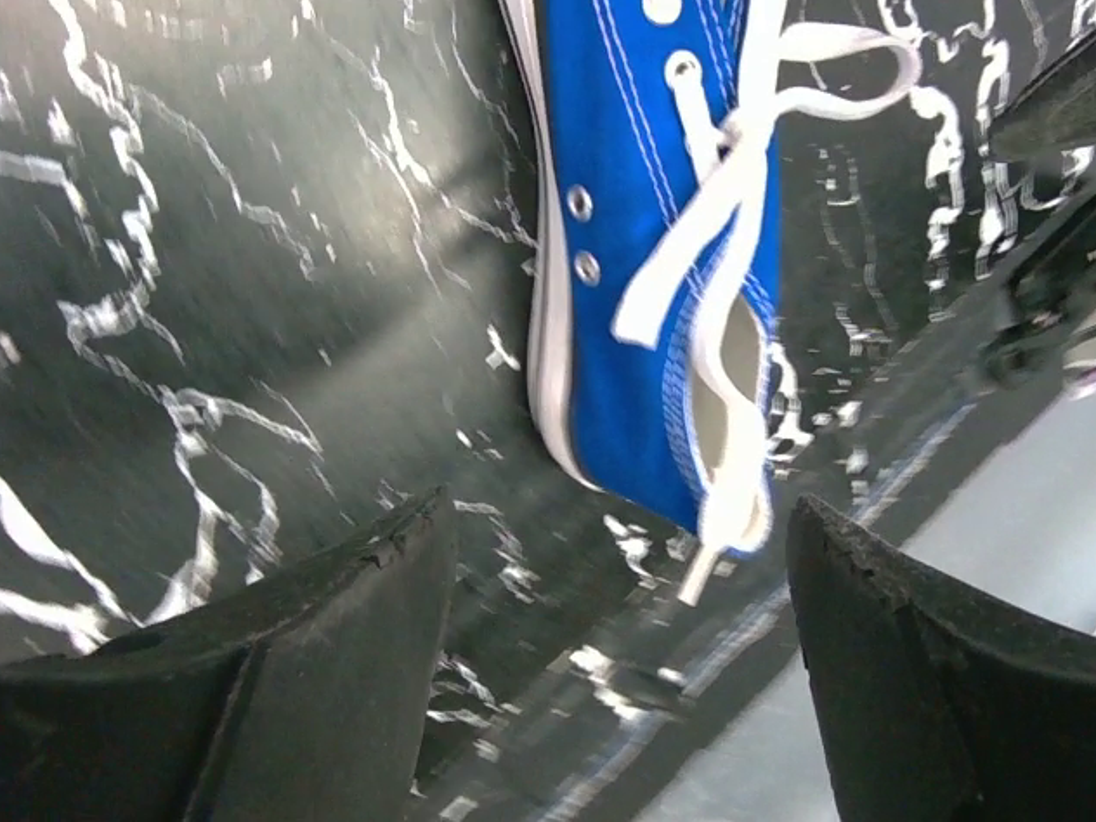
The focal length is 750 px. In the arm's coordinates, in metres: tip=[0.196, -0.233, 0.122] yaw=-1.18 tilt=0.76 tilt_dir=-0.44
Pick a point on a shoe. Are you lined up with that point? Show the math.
Shoe: pixel (651, 63)
Spot straight below the gripper: (423, 362)
Error right in the image ≈ 0.046 m
Error up in the image ≈ 0.083 m
Image right, in the arm's axes = (cos(yaw), sin(yaw)) = (cos(-1.18), sin(-1.18)) = (0.381, -0.925)
Image up, in the arm's axes = (-sin(yaw), cos(yaw)) = (0.925, 0.381)
Move = error right · image right + error up · image up = 0.046 · (0.381, -0.925) + 0.083 · (0.925, 0.381) = (0.094, -0.011) m
New position = tip + move = (0.196, -0.233) + (0.094, -0.011) = (0.290, -0.244) m
Length of the move = √(0.094² + (-0.011)²) = 0.095 m
Lined up (within 0.02 m)? 0.095 ≥ 0.02, so no
